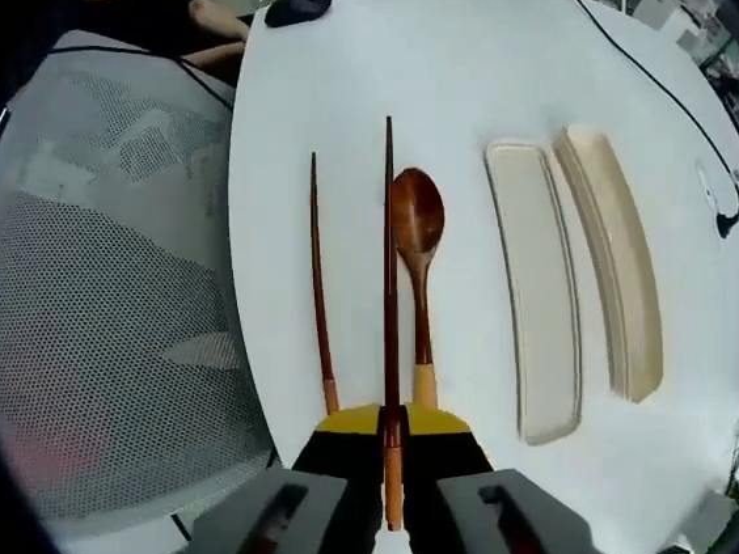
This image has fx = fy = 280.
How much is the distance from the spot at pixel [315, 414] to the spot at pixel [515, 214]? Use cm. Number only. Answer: 20.9
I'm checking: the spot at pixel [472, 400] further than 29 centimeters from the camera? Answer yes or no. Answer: no
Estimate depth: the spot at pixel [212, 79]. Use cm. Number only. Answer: 24.7
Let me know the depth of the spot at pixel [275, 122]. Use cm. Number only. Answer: 22.1
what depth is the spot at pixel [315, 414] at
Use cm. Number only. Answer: 18.6
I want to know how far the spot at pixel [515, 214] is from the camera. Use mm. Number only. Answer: 179
